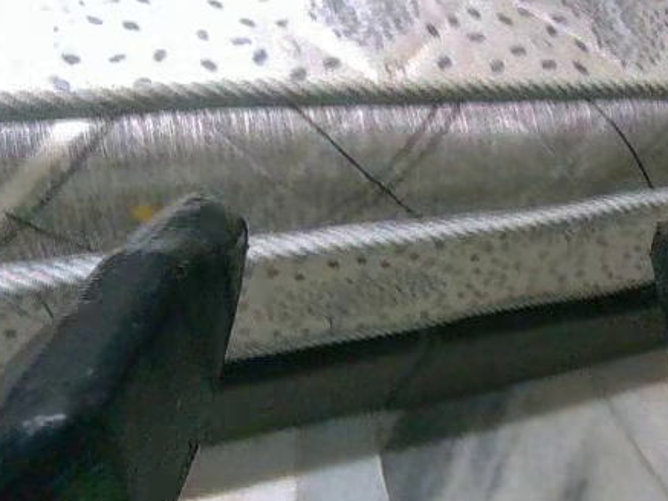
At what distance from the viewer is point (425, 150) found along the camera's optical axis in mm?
283

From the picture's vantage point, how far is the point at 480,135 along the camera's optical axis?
0.938ft

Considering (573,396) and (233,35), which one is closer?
(233,35)

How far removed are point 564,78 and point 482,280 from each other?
141 mm

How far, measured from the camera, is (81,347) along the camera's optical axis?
6.3cm

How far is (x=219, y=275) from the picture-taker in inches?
3.43

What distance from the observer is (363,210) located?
29.5 centimetres

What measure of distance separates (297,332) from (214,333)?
30.8cm

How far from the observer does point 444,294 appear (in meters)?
0.40

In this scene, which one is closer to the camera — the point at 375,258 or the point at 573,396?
the point at 375,258

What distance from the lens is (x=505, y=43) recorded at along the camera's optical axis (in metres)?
0.30

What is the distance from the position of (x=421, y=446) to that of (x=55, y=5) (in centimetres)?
52.7

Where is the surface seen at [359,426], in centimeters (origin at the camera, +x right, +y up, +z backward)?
(2.7, -17.6, -64.4)

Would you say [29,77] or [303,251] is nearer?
[29,77]

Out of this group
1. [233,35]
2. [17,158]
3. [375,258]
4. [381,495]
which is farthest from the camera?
[381,495]

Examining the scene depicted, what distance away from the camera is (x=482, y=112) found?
0.28 meters

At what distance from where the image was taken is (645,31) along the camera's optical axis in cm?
33.2

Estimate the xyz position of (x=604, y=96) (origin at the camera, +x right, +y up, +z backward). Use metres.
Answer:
(0.137, 0.078, -0.301)

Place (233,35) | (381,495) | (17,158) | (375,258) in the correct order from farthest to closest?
(381,495), (375,258), (233,35), (17,158)

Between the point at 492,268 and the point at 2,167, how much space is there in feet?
0.86

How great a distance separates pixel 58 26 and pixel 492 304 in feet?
1.03

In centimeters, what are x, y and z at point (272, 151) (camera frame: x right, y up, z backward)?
(-2.6, 4.2, -26.5)

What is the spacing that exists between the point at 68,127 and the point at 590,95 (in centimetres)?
23.7
